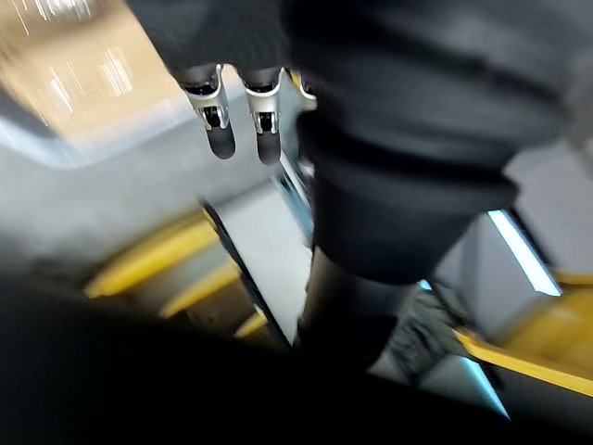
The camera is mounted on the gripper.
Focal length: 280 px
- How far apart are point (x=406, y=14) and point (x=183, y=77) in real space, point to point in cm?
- Approx. 8.8 centimetres.
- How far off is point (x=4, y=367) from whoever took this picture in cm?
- Approx. 6.8 centimetres.
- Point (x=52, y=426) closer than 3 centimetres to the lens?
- No.
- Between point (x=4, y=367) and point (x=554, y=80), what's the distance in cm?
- Approx. 13.6 centimetres.
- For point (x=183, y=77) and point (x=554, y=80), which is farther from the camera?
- Point (x=183, y=77).
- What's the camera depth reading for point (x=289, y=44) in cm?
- Approx. 6.4 centimetres.
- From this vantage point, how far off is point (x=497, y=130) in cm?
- Approx. 5.9 centimetres.
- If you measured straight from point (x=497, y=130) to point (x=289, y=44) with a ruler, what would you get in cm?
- Approx. 4.9 centimetres.
